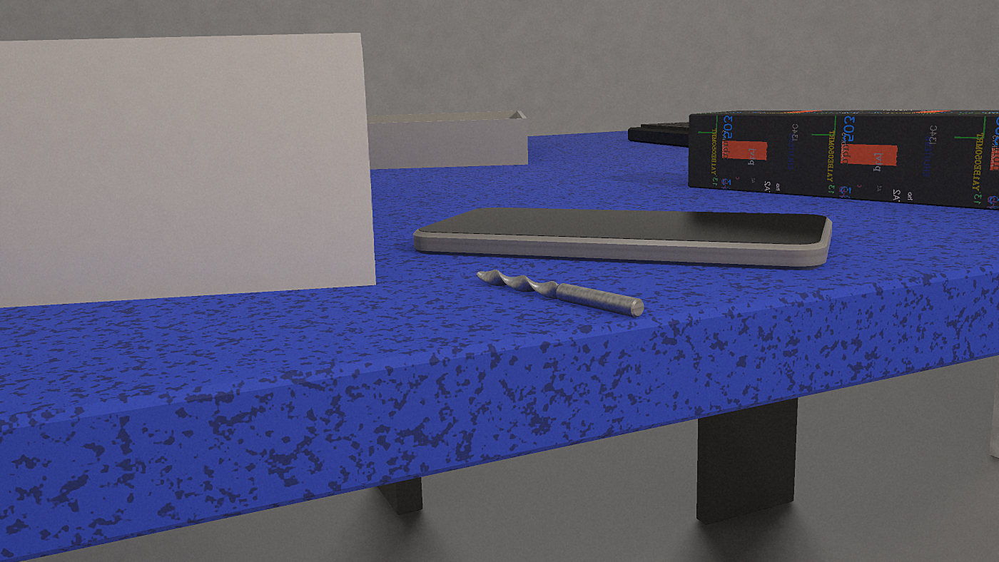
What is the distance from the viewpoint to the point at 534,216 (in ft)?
1.155

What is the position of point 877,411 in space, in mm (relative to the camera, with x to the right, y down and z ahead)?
(1130, 392, 2685)

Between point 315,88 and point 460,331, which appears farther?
point 315,88

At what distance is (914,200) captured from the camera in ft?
1.341

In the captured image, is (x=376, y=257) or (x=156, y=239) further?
(x=376, y=257)

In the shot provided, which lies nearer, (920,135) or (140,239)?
(140,239)

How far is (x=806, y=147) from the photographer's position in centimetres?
44.4

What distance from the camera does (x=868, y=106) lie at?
12.717 feet

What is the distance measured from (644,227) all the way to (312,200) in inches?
4.66

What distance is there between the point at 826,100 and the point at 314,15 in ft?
7.234

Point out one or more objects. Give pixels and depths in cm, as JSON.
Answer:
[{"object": "tray", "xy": [447, 140], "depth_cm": 67.6}]

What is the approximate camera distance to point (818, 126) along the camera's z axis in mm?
437

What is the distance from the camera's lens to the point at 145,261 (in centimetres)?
26.5

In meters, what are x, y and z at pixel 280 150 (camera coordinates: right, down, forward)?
(-0.064, -0.038, 0.264)

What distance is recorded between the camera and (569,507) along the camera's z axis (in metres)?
2.141

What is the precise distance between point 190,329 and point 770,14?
3.923 metres

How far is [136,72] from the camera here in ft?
0.833

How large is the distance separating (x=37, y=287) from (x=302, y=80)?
0.098 meters
